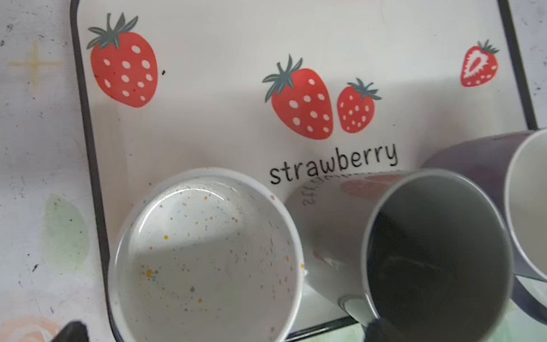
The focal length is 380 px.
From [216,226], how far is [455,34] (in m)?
0.257

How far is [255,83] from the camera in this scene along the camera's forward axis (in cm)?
28.2

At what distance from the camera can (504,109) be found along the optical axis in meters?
0.349

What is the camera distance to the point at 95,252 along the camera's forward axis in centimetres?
24.7

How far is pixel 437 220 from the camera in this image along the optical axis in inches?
9.17

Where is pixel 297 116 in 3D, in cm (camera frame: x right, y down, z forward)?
(1.7, -4.1, 29.3)

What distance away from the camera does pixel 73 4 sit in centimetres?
22.8

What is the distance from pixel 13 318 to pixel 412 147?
0.310 m

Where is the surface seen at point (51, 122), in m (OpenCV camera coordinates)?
(-0.152, -0.031, 0.239)

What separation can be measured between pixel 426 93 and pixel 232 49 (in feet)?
0.546

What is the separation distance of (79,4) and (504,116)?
0.352 metres

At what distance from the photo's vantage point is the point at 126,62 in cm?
25.2

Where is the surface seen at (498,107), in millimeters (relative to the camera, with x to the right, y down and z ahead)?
(191, -54, 349)

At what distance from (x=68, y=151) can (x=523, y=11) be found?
411 millimetres

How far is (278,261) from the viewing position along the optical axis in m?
0.208

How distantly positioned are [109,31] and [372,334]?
0.241 m

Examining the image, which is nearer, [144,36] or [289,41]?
[144,36]

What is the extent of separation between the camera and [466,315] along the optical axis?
0.681ft

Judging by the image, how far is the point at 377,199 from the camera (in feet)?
0.602

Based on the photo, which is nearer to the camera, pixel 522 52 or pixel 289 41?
pixel 289 41

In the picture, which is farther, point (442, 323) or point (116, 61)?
point (116, 61)

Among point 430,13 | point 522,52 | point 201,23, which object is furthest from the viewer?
point 522,52

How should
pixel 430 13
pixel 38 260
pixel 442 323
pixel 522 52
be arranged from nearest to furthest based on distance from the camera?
pixel 442 323, pixel 38 260, pixel 430 13, pixel 522 52
